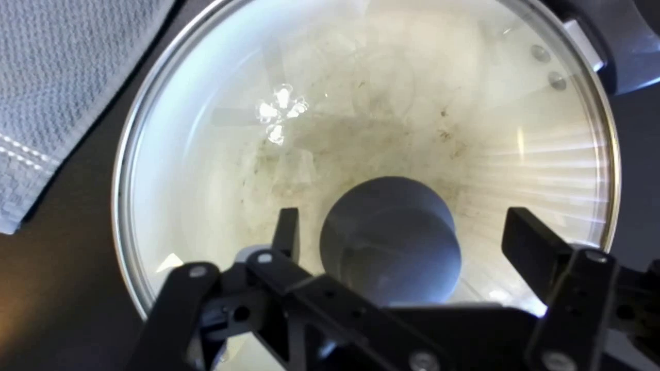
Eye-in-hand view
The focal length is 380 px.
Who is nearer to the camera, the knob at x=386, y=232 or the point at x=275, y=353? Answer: point at x=275, y=353
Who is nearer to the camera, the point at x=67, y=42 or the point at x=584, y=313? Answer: point at x=584, y=313
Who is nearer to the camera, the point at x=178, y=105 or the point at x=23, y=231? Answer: point at x=178, y=105
